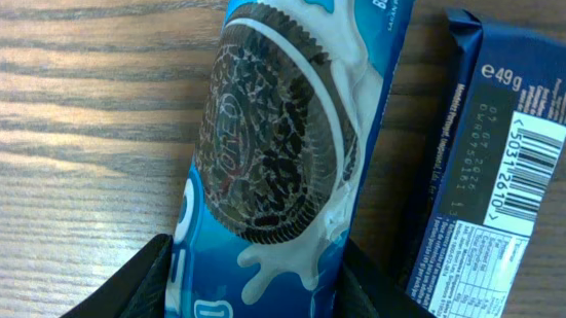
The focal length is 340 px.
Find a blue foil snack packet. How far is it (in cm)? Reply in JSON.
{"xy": [321, 4], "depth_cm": 6.8}
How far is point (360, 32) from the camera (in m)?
0.068
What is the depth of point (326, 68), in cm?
6.8
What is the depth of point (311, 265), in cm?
7.0
